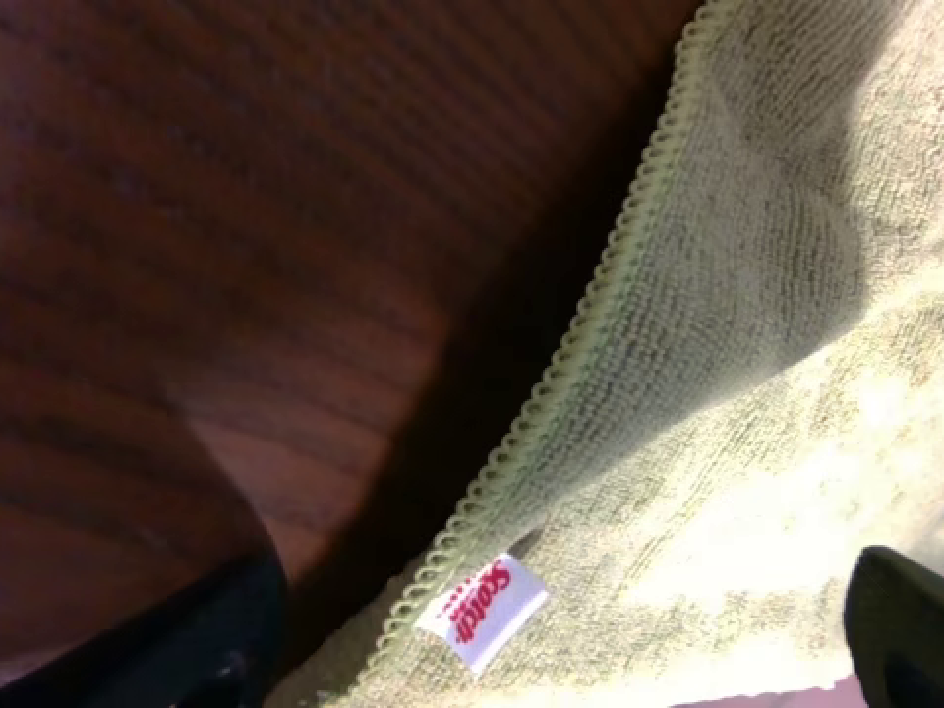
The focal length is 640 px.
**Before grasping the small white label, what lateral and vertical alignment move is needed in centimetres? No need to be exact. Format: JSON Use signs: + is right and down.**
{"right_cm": -1, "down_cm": 2}

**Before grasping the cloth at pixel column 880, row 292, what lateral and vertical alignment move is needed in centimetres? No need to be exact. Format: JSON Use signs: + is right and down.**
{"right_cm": 8, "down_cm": -2}

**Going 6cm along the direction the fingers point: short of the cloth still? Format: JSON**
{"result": true}

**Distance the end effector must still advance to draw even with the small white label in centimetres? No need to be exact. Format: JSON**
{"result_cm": 1}

